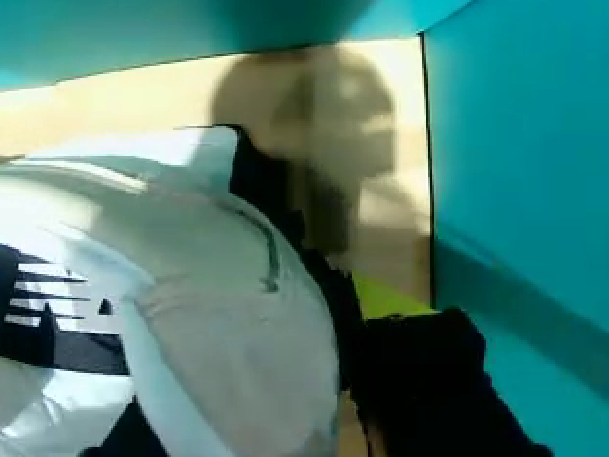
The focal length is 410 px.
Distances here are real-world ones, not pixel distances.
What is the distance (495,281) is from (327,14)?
9.5 centimetres

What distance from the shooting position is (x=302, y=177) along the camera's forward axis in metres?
0.154

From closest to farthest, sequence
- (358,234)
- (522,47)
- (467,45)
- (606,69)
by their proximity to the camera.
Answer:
(606,69), (522,47), (467,45), (358,234)

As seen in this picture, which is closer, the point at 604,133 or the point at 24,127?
the point at 604,133

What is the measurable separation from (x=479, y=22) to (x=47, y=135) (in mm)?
161

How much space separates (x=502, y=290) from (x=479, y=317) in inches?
0.86

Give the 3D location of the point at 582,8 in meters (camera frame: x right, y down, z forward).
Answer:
(0.056, -0.040, 0.059)

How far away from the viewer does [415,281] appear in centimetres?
17.2

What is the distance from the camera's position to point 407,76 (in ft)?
0.483

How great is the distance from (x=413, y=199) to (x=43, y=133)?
0.152 metres

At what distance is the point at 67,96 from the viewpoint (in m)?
0.136

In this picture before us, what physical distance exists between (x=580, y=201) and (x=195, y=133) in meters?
0.113

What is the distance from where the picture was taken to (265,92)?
143 mm

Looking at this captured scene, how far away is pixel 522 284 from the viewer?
0.104 metres

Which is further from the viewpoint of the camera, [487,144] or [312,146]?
[312,146]

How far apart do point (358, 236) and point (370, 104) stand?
0.052m

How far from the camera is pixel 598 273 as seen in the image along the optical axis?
2.84 inches

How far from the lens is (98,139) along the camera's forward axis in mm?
134

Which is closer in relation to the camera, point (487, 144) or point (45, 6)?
point (45, 6)

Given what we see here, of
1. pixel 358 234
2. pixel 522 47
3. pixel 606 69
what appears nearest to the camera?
pixel 606 69

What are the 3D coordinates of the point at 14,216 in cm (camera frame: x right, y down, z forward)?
(-6.3, 0.2, 7.5)

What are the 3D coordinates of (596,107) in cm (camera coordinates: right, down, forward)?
(5.8, -2.0, 6.4)

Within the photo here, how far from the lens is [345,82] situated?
0.477ft
